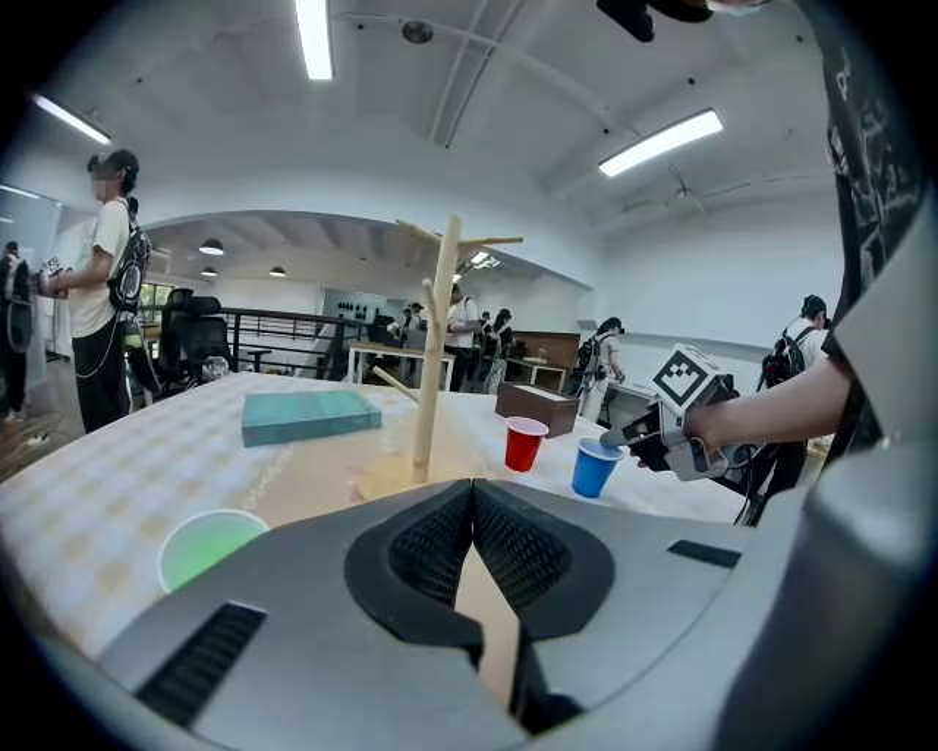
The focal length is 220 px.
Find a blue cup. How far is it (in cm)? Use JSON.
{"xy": [597, 459], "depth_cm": 29.1}
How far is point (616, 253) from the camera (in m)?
3.198
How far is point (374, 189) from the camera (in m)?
2.161
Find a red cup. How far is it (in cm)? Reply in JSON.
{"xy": [525, 434], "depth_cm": 33.8}
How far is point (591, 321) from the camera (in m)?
3.619
